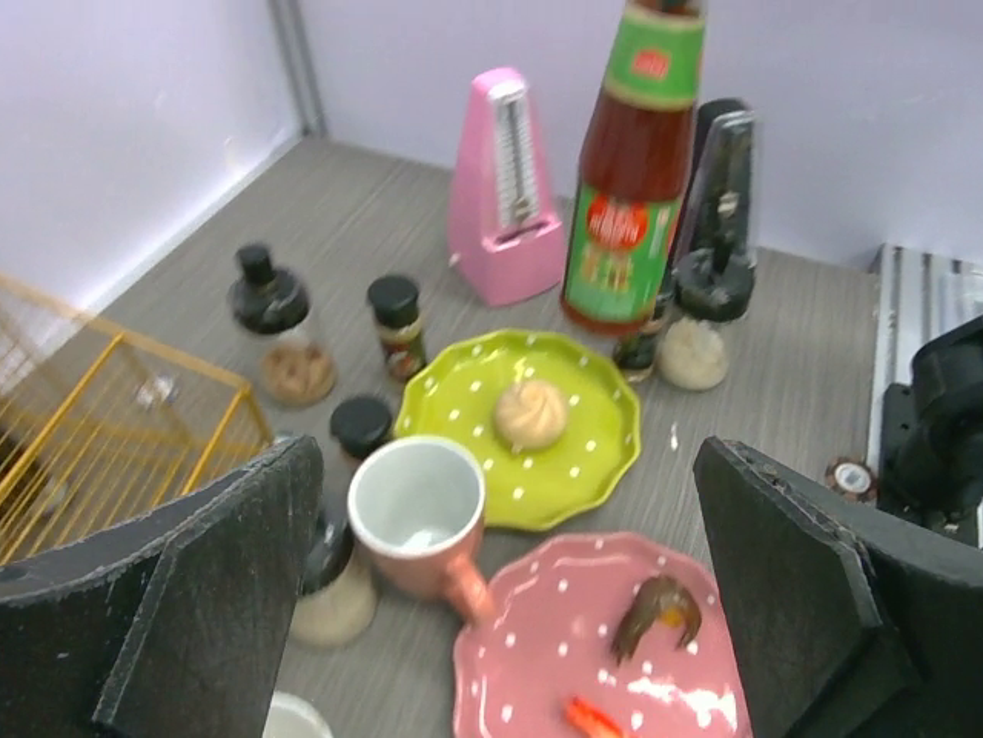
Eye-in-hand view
If the arm is centered on the pink mug and needs to be centered on the bottle at (635, 160), does it move right or left in the camera view?
=> Right
Trimming the picture from its right side, which would disappear sooner: the bottle at (635, 160) or the pink mug?
=> The bottle
Cutting a taut straight cable from the camera to each object, which object, the pink mug or the bottle at (635, 160), gets the longer cable?
=> The pink mug
In a nearest-first ordering of the pink mug and the bottle at (635, 160) by distance from the camera, would placing the bottle at (635, 160) first be correct or wrong?
=> Correct
